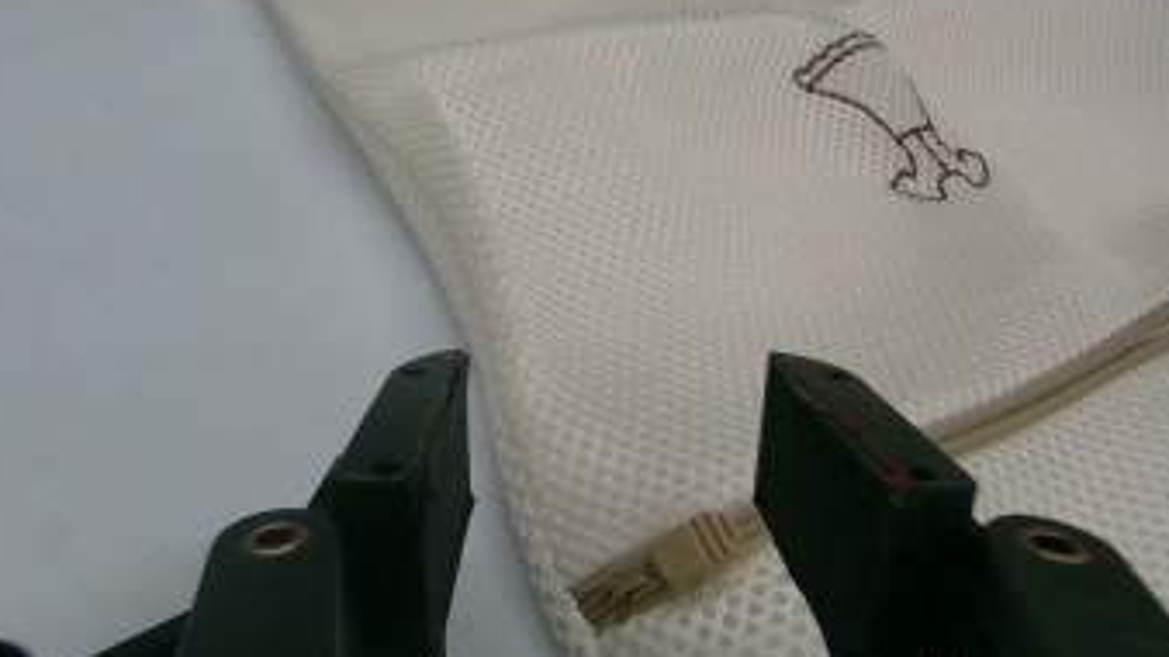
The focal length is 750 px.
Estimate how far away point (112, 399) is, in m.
0.173
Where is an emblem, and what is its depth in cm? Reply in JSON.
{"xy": [894, 115], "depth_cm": 27.7}
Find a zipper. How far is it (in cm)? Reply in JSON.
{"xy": [658, 565], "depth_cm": 15.5}
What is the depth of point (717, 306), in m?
0.213
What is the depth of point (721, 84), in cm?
26.8
